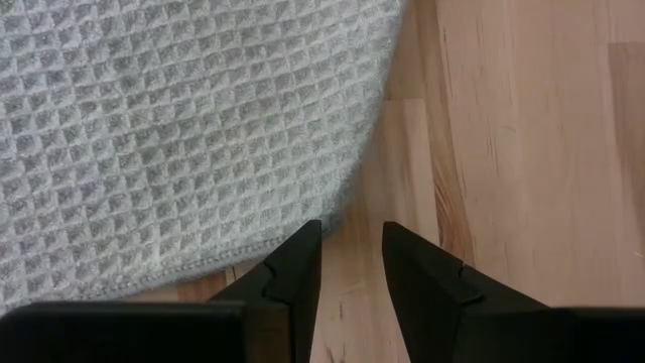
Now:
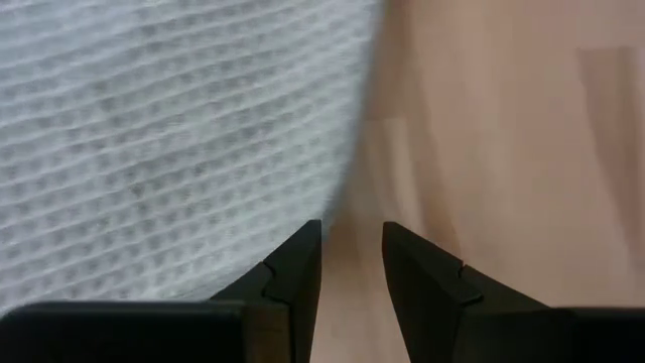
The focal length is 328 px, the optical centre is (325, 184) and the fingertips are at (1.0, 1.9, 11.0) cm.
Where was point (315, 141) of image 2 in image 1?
[335, 117]
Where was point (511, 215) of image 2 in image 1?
[526, 211]
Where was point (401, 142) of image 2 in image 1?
[420, 124]
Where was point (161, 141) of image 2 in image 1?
[176, 106]
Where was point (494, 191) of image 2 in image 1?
[510, 185]
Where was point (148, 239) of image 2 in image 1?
[156, 206]
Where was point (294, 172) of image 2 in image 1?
[311, 148]
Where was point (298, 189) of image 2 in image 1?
[313, 166]
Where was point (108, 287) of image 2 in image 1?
[112, 249]
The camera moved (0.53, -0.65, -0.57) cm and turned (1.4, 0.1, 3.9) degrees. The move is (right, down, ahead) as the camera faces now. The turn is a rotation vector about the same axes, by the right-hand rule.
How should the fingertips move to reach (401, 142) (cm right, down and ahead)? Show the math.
Same point in image 1: (420, 124)
Lens distortion: small
Without the rotation = (420, 124) rotated by (-1.4, -0.1, -3.9) degrees = (415, 126)
Disparity in y = 126 - 142 = -16 px
Pixels from centre = 126 - 184 = -58 px
Depth = (focal length * move down - pixels from centre * move ahead) / disparity = (328 * (-0.65) - (-58) * (-0.57)) / (-16) = (-213.2 - 33.06) / (-16) = -246.26 / (-16) = 15.4 cm
Right of the camera = (x - centre x) * depth / focal length = (401 - 325) * 15.4 / 328 = 3.6 cm
Down from the camera = (y - centre y) * depth / focal length = (142 - 184) * 15.4 / 328 = -2.0 cm
From the fingertips = (right, down, depth) - fingertips = (3.6, -2.0, 15.4) - (1.0, 1.9, 11.0) = (2.6, -3.9, 4.4) cm
Would closing now pinch that exact spot? no
